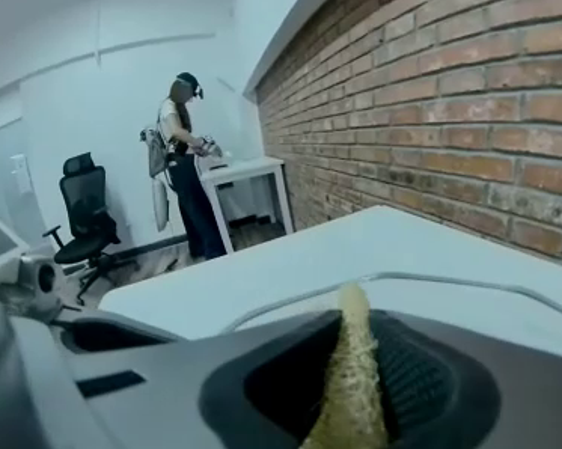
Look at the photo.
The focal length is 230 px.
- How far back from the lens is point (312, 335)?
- about 92 millimetres
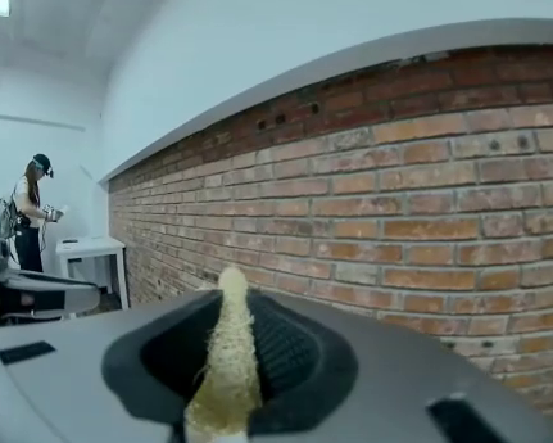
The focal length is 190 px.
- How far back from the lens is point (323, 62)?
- about 378 millimetres
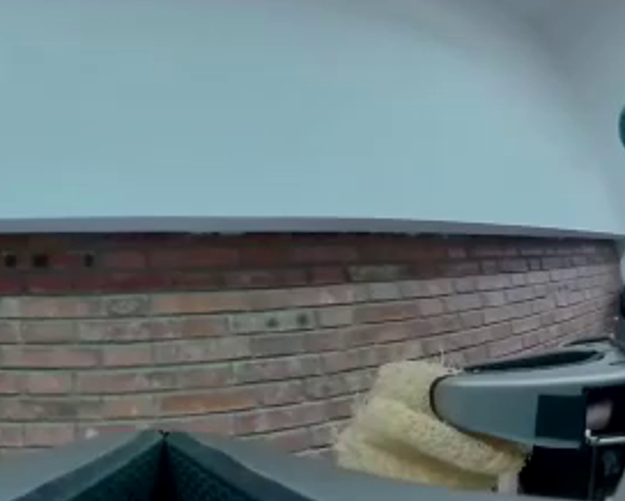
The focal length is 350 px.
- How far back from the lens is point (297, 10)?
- about 1133 millimetres
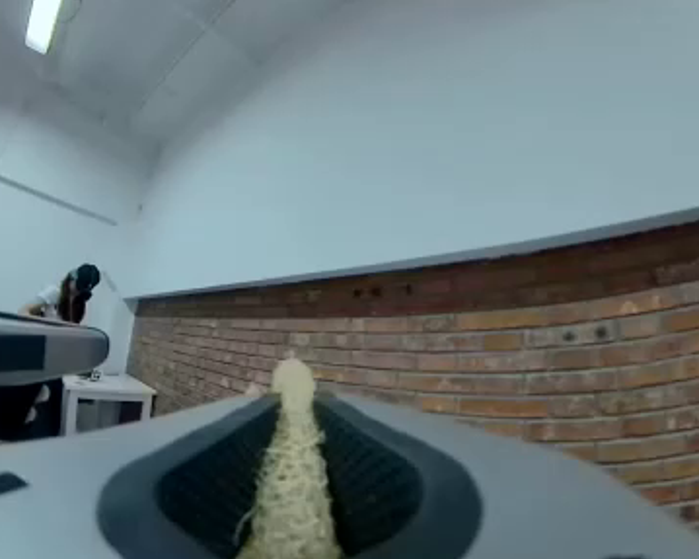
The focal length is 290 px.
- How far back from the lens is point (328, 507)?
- about 90 millimetres
